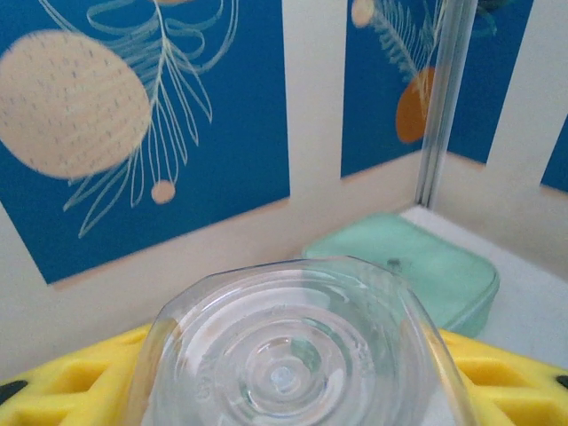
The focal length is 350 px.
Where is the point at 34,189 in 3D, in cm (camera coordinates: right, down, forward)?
(-31.4, -2.9, 43.3)

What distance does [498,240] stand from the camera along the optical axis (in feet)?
2.546

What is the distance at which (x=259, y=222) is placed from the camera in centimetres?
65.8

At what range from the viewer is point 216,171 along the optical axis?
563 mm

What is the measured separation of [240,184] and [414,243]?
0.315 meters

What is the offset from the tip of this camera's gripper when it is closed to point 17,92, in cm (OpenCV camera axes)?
(-29.9, -16.8, 29.1)

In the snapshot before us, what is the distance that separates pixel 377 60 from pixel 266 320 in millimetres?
667

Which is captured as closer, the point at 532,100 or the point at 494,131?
the point at 532,100

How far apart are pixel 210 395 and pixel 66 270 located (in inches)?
21.00

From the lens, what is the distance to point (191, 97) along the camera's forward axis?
1.609 ft

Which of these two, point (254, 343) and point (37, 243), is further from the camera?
point (37, 243)

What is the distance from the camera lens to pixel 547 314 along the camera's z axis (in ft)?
1.850

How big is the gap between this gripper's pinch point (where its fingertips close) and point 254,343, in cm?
2.1

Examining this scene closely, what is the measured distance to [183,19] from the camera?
44.3 centimetres

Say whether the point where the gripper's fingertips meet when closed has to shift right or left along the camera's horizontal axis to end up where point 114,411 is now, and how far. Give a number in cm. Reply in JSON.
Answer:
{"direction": "left", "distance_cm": 2.9}

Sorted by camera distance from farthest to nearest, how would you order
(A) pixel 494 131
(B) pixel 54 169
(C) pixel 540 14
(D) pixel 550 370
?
(A) pixel 494 131
(C) pixel 540 14
(B) pixel 54 169
(D) pixel 550 370

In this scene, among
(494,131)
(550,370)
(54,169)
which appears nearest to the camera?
(550,370)

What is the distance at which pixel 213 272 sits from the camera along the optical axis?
647 mm

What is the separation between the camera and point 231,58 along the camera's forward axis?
1.629 ft

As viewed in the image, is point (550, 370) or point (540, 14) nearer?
point (550, 370)

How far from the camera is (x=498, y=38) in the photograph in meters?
0.654

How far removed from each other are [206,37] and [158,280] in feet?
1.272

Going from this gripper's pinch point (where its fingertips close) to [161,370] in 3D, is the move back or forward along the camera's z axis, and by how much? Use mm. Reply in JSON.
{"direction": "back", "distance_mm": 27}

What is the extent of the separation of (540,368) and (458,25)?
0.797m

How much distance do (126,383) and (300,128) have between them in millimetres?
583

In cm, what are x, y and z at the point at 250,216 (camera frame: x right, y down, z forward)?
(-6.2, 0.6, 64.1)

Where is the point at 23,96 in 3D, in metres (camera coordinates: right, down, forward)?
(-0.294, -0.131, 0.388)
